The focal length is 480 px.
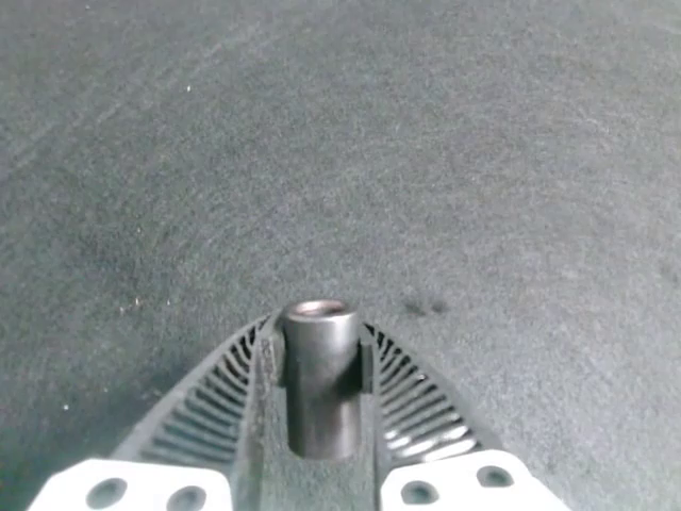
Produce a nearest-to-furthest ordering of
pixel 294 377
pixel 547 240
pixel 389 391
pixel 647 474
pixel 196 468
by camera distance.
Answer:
pixel 196 468 < pixel 389 391 < pixel 294 377 < pixel 647 474 < pixel 547 240

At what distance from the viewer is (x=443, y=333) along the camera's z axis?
0.197 m

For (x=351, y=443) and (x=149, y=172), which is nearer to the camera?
(x=351, y=443)

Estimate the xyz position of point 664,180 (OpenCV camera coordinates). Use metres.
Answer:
(0.171, -0.035, 0.252)

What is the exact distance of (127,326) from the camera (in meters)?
0.177

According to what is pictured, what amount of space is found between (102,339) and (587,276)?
20.4 cm

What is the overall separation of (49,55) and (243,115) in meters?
0.090

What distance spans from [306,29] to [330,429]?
206 mm

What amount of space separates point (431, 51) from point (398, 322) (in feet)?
0.501

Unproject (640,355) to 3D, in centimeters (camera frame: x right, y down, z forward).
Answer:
(13.1, 4.6, 20.8)

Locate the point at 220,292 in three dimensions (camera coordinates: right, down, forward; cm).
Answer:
(-4.5, 1.7, 18.8)

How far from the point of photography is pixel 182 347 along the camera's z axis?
177 mm

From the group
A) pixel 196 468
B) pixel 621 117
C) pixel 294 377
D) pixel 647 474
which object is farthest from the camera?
pixel 621 117

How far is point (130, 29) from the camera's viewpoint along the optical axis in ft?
0.761

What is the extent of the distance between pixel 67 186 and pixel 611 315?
23.5 centimetres

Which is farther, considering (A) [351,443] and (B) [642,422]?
(B) [642,422]

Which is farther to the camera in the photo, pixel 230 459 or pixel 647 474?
pixel 647 474

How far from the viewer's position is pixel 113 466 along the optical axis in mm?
76

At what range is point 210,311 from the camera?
0.184 metres

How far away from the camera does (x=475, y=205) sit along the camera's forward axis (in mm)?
225

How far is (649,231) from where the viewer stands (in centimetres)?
23.6

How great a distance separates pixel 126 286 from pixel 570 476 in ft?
0.597

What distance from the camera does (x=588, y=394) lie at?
197 mm
